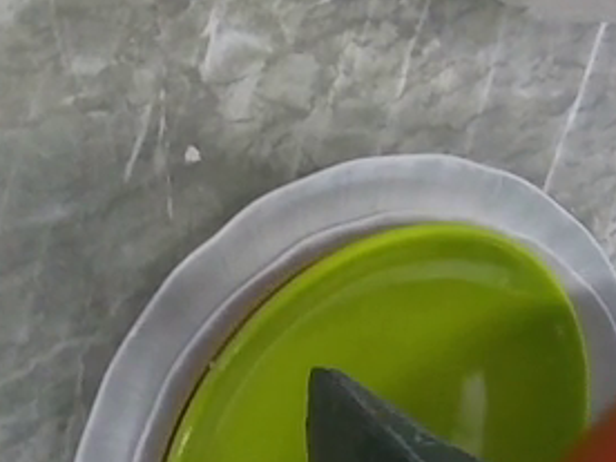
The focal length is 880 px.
<question>Which is nearer to us in this shot, pixel (342,351) or pixel (355,43)?</question>
<answer>pixel (342,351)</answer>
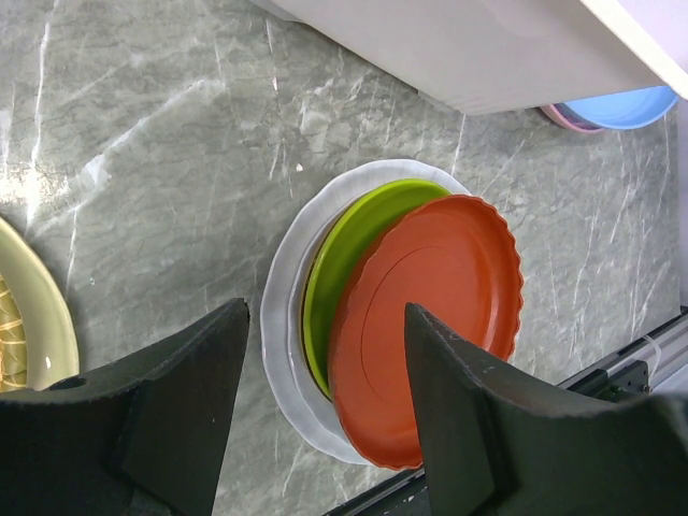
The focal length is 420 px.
<question>Which is nearer to us in this shot, pixel (115,268) or pixel (321,46)?</question>
<answer>pixel (115,268)</answer>
